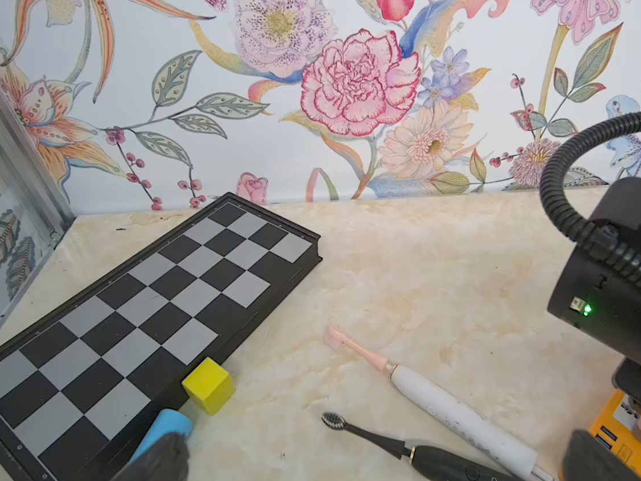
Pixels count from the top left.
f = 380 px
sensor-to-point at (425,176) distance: 0.585 m
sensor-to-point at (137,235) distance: 0.555 m
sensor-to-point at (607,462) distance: 0.073 m
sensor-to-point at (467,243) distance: 0.496 m
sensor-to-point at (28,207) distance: 0.587 m
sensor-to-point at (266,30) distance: 0.463 m
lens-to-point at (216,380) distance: 0.358 m
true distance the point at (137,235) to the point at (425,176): 0.414 m
